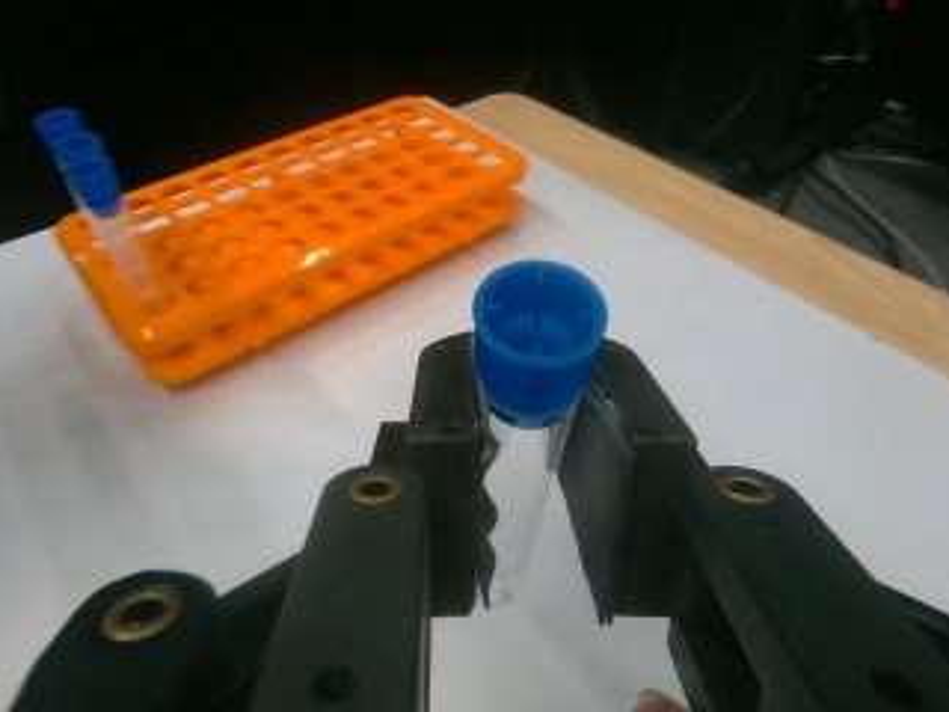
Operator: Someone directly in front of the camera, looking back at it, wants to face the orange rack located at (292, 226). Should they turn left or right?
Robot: right
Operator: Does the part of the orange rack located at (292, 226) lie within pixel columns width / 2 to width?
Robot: no
